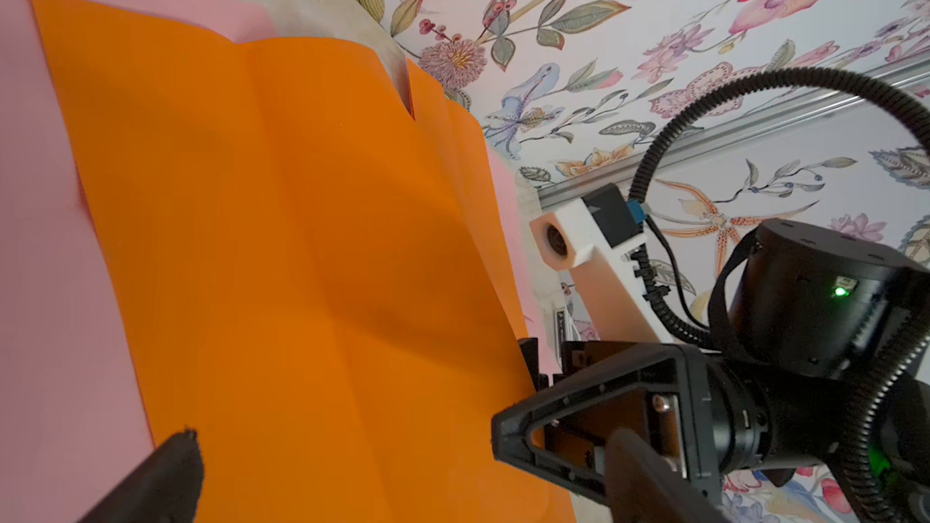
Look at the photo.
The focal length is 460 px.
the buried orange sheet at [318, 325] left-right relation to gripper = Left.
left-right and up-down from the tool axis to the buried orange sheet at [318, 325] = Left by 0.046 m, down by 0.076 m.
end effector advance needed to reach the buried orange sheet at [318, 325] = 0.126 m.
